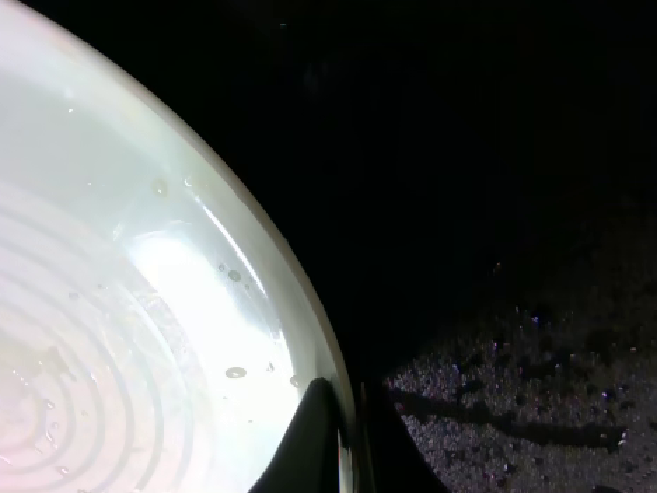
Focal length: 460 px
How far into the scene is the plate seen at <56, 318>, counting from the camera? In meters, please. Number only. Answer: 0.102
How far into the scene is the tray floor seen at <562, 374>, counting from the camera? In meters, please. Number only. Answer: 0.100
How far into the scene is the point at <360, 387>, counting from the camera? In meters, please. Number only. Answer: 0.099
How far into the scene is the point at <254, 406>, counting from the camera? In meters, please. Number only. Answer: 0.105
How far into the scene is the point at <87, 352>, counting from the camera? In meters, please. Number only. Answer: 0.105
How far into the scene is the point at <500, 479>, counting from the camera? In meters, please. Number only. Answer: 0.113
